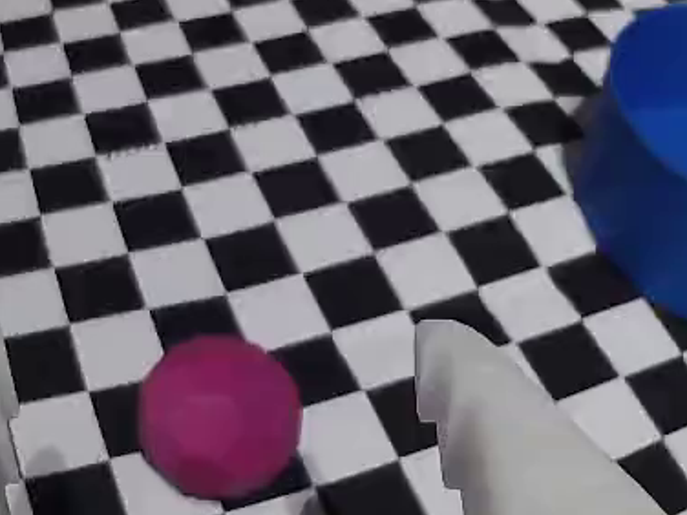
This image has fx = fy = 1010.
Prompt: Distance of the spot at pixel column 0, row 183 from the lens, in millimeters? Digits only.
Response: 272

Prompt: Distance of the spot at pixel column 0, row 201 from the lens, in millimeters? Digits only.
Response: 266

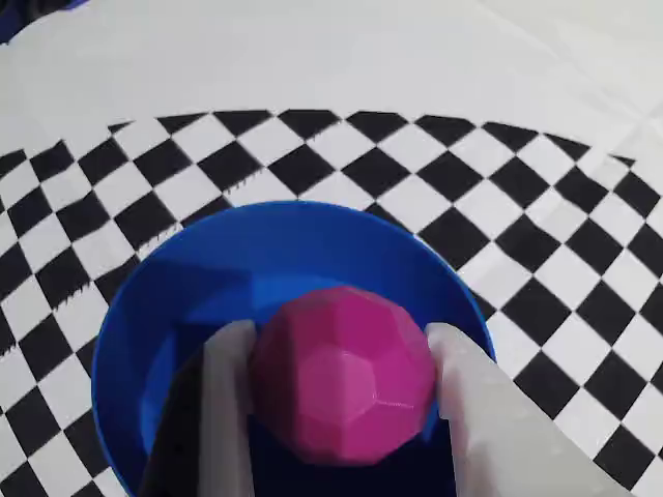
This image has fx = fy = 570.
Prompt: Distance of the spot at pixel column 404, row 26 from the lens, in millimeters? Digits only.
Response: 272

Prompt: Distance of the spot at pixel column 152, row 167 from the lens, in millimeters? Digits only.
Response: 212

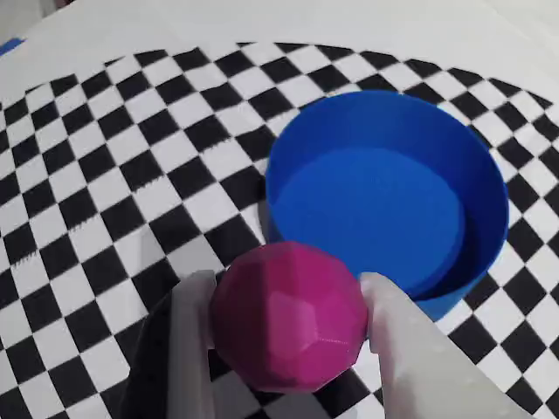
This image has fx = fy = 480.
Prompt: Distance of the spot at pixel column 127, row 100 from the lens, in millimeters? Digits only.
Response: 258

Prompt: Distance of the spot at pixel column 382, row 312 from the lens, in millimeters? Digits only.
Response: 102

